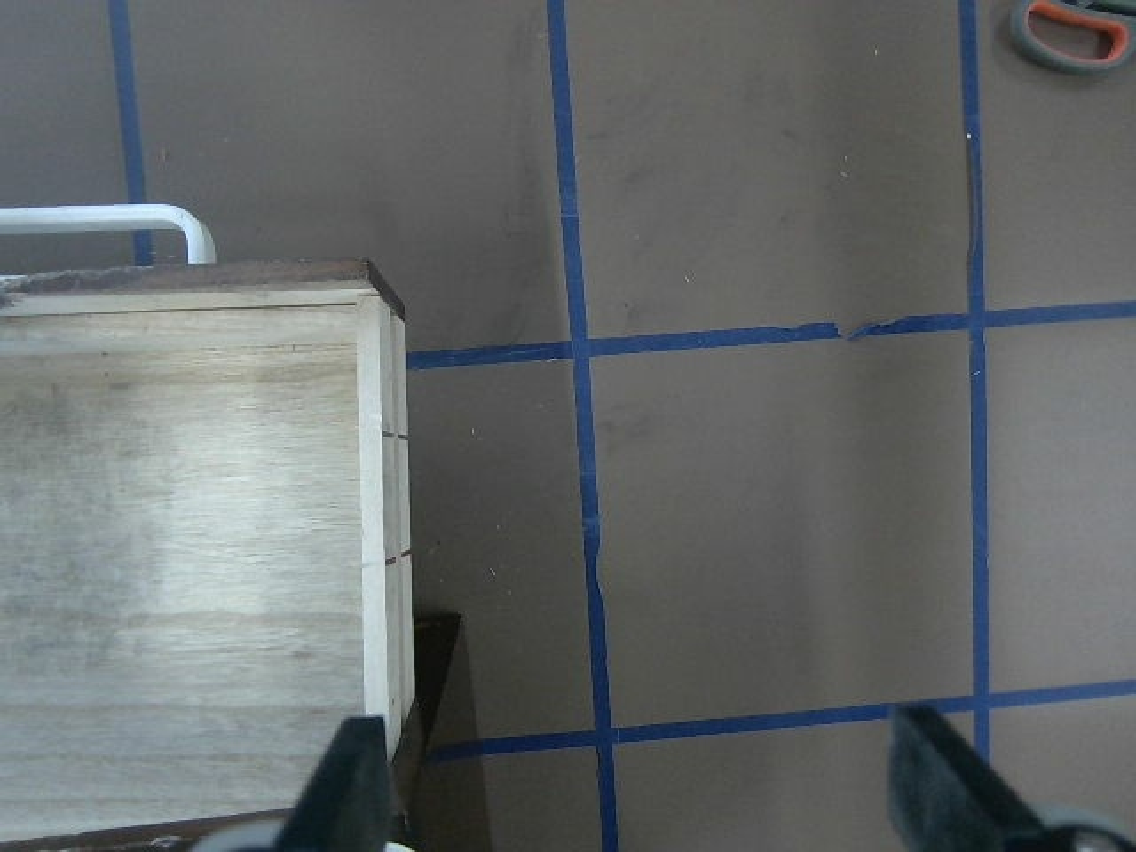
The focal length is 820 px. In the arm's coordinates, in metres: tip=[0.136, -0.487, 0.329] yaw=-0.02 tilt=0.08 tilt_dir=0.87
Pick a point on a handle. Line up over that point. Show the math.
Handle: pixel (112, 217)
Where the gripper would land: (569, 504)
Error right in the picture ~ -0.192 m
Error up in the picture ~ 0.143 m
Picture right, in the arm's axes = (cos(yaw), sin(yaw)) = (cos(-0.02), sin(-0.02)) = (1.000, -0.020)
Picture up, in the arm's axes = (-sin(yaw), cos(yaw)) = (0.020, 1.000)
Move = error right * picture right + error up * picture up = -0.192 * (1.000, -0.020) + 0.143 * (0.020, 1.000) = (-0.189, 0.147) m
Goal = tip + move = (0.136, -0.487) + (-0.189, 0.147) = (-0.053, -0.340) m
Length of the move = sqrt((-0.189)**2 + 0.147**2) = 0.239 m
Already lined up (within 0.02 m)? 0.239 >= 0.02, so no
